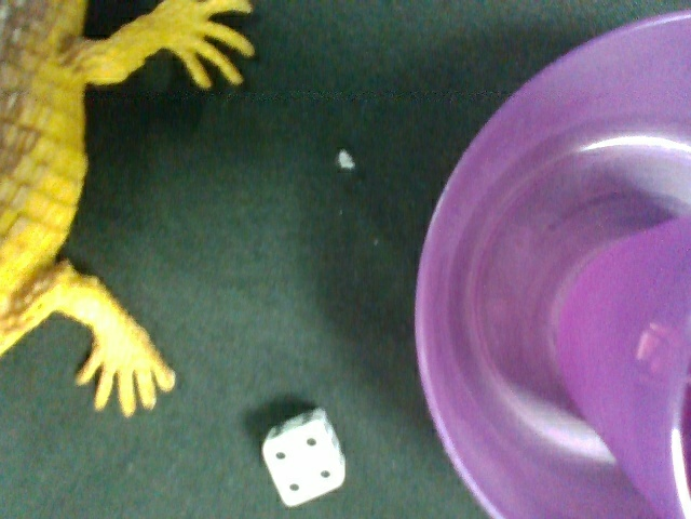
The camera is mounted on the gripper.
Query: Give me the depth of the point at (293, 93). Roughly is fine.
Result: 18cm
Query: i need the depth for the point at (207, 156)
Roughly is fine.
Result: 18cm
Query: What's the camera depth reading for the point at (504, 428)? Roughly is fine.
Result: 17cm
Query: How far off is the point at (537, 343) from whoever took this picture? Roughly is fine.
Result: 17cm
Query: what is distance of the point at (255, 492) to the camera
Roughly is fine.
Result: 18cm
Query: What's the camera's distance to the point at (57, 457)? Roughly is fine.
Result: 18cm
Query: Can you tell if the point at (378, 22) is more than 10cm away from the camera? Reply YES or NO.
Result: YES
